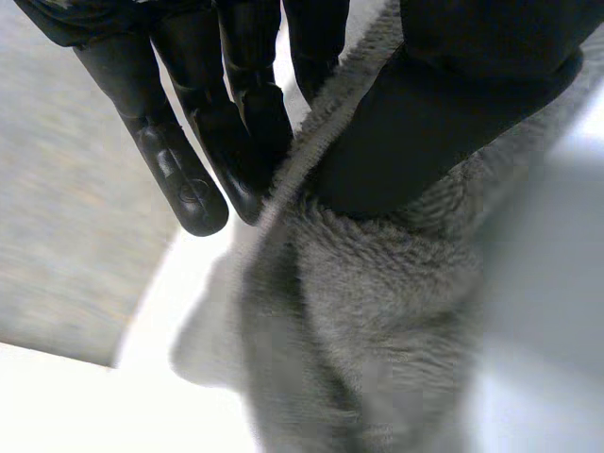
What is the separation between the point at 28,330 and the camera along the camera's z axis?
57.6cm

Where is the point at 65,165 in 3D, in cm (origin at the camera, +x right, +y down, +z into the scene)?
(-35.6, -9.6, 55.1)

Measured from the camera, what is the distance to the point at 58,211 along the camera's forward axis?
559 mm

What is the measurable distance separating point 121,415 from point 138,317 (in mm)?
152

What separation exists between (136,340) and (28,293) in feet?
0.581

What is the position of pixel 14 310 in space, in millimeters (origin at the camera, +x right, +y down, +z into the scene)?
(-444, 125, 565)

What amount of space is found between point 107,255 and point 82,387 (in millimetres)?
201

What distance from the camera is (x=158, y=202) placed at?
0.601 meters

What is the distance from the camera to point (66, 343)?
597 mm

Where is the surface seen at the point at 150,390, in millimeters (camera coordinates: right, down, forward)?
(-256, 270, 618)

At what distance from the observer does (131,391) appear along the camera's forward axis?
596mm

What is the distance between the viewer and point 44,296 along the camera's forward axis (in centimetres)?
57.5

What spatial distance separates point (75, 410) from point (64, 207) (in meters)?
0.293

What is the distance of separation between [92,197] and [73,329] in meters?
0.219

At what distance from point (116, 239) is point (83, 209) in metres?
0.065

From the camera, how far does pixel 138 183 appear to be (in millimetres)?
587

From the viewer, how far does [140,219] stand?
59.8cm

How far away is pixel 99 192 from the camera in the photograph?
57.2 cm
